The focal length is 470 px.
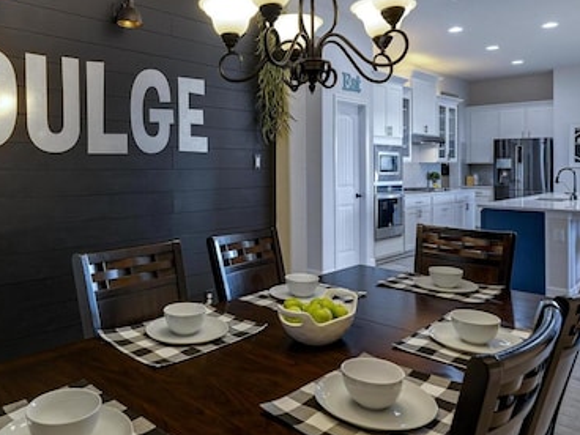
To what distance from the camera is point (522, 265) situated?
4729 mm

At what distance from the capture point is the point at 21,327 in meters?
2.35

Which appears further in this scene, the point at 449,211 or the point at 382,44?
the point at 449,211

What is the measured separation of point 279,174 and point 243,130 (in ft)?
1.79

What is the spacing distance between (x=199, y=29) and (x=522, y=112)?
7.36 meters

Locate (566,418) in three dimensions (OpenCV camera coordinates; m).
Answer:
(1.35, 0.98, 2.66)

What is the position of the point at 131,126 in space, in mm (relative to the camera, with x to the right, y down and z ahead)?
(-971, -555, 2746)

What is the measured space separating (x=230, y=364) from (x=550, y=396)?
73 cm

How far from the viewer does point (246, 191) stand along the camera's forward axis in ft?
11.9

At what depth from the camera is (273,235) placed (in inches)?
90.2

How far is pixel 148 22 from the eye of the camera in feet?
9.22

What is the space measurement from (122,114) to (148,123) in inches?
7.7

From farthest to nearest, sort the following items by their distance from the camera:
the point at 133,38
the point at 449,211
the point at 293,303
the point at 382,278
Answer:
the point at 449,211, the point at 133,38, the point at 382,278, the point at 293,303

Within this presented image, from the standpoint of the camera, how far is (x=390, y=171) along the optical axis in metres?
6.22

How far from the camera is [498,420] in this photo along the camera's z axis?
0.86 meters

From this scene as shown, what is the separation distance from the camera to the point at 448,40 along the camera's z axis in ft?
20.4

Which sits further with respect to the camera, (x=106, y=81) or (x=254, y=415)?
(x=106, y=81)

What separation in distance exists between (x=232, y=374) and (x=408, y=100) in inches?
249

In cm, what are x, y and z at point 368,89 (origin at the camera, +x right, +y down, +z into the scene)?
(85, -145, 530)

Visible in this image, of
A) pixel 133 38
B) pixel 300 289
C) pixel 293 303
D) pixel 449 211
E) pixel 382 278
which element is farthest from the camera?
pixel 449 211

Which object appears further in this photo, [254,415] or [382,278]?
[382,278]

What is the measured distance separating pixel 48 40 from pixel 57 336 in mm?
1611

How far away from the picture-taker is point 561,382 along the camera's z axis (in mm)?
1171
